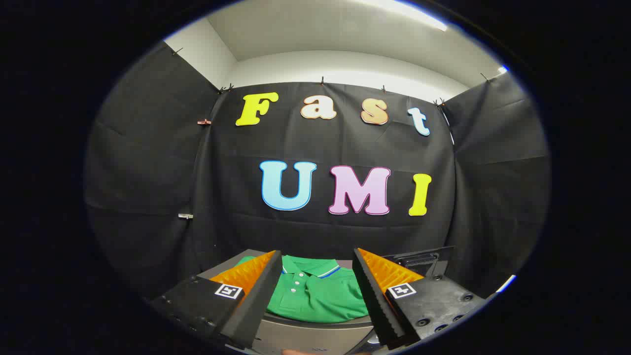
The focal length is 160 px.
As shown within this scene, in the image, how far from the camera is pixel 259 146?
0.940 meters

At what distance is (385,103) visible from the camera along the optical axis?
101.2cm

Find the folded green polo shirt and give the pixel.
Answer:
[316, 296]

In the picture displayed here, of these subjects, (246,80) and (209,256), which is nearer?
(209,256)

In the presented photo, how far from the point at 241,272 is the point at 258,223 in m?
0.874

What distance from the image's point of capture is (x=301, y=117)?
3.200 ft

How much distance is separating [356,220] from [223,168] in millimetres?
906

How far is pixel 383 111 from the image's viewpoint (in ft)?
3.291

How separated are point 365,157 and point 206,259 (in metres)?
1.350

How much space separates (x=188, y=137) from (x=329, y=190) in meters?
1.048

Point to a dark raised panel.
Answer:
[419, 259]

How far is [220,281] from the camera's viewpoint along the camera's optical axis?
67mm

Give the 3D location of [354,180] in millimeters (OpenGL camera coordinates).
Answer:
(208, 27, -923)

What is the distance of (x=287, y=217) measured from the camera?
891 millimetres

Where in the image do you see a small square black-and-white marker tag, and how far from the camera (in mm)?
(229, 291), 52 mm

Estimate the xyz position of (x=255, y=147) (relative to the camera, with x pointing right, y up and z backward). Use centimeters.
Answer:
(-39.4, 26.3, -93.8)

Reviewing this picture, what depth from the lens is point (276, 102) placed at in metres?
0.987

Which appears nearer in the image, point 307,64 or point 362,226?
point 362,226

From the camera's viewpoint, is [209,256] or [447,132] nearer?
[209,256]

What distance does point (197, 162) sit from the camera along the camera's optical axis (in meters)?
0.886
